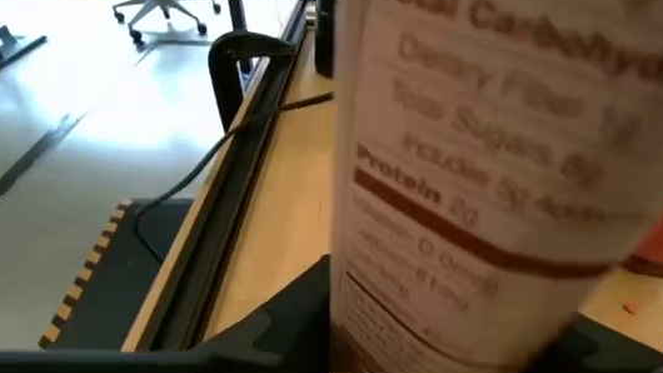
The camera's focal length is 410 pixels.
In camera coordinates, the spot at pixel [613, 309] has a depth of 20.3 cm.
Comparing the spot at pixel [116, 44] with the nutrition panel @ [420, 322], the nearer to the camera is the nutrition panel @ [420, 322].
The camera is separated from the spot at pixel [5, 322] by 117.6 cm.
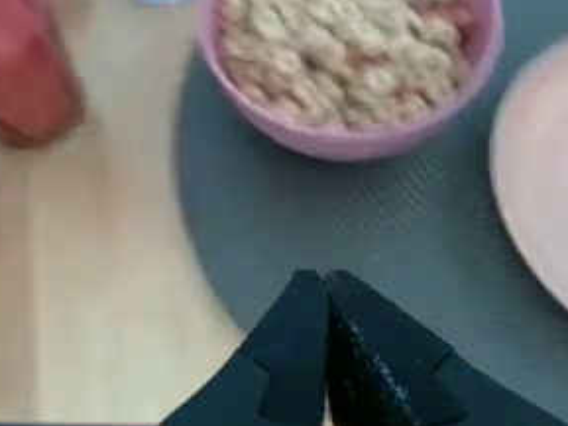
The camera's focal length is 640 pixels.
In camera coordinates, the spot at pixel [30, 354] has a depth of 32.6 cm.
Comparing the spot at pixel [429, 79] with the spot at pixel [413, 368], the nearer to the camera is the spot at pixel [413, 368].
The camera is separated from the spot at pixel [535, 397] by 31.6 cm.
